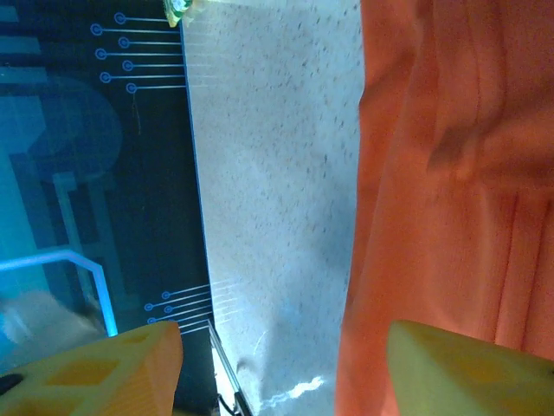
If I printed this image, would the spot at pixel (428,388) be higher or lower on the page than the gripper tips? In the image, the spot at pixel (428,388) appears lower than the gripper tips.
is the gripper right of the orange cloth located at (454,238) No
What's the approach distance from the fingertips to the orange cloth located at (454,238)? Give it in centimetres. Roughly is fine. 5 centimetres in the pointing direction.
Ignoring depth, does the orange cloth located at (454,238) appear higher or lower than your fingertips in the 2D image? In the 2D image, the orange cloth located at (454,238) appears higher than the fingertips.
